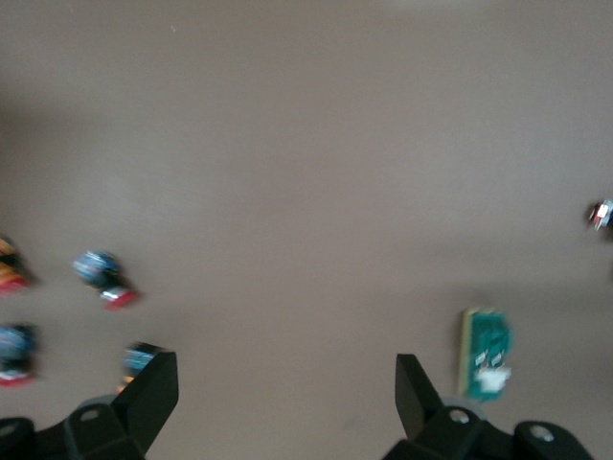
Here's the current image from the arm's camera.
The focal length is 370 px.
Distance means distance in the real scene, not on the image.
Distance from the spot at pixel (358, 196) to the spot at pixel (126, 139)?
328 millimeters
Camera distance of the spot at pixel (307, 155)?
513 millimeters
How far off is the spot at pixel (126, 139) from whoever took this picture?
506 millimeters
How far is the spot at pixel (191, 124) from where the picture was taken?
507 millimeters
